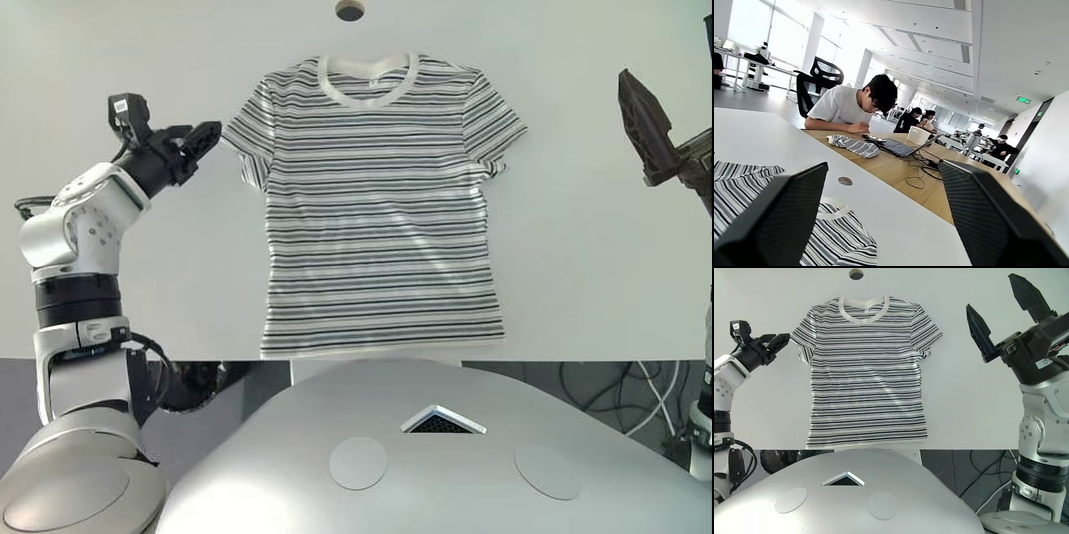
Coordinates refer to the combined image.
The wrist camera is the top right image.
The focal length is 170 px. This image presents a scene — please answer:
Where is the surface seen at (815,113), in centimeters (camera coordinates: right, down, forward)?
(-42.3, -17.9, 95.3)

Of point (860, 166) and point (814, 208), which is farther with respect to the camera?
point (860, 166)

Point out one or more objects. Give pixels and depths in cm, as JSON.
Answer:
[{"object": "wooden desk", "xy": [897, 167], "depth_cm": 76.7}]

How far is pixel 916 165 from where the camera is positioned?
0.87 m

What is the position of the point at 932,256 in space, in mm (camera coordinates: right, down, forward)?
(84, 221, 335)

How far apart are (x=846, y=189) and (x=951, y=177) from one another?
0.41 m

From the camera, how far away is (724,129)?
1.671 ft

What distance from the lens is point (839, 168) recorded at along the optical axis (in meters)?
0.55

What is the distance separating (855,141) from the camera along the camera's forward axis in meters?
0.81

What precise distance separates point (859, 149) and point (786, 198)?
0.71 m

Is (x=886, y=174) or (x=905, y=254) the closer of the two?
(x=905, y=254)

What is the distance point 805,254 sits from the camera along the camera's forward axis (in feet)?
0.84

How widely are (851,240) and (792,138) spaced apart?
0.48 m

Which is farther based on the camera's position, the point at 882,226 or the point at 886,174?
the point at 886,174

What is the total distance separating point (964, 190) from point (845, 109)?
100.3cm

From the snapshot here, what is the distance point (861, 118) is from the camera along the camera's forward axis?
3.546 ft

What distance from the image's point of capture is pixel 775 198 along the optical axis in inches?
2.29

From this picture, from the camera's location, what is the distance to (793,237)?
0.223 feet
